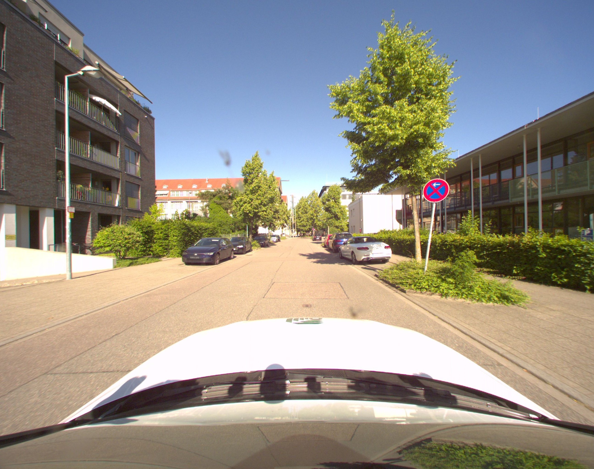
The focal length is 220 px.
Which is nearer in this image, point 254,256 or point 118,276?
point 118,276

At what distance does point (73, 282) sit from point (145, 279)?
2117 mm

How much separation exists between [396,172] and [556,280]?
4.75 metres

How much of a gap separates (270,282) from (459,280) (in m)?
5.02

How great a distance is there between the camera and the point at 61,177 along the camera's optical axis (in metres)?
15.2

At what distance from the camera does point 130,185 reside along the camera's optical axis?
19.0 metres

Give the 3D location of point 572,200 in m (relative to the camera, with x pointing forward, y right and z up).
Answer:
(14.41, 17.60, 2.08)

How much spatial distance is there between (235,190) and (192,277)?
33781 mm

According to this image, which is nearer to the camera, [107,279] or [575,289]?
[575,289]

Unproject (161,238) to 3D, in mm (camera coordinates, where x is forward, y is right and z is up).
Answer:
(15476, -9694, -353)

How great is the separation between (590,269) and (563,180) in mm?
9849

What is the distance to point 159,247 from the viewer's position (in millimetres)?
15402

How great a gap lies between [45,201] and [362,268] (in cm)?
1774

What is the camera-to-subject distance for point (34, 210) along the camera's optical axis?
14.7 metres

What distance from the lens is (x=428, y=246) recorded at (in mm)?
11221

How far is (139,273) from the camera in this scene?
9.08 metres

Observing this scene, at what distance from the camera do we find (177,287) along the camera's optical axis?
6.83 meters

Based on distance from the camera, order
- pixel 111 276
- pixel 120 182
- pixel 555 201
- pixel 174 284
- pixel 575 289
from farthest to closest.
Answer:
1. pixel 120 182
2. pixel 555 201
3. pixel 111 276
4. pixel 174 284
5. pixel 575 289

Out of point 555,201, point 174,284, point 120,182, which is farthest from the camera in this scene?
point 120,182

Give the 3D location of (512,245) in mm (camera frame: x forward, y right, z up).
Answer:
(6857, 6505, -368)

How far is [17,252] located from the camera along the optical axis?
10926 mm

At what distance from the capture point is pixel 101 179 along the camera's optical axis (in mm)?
17807

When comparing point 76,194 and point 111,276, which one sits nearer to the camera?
point 111,276
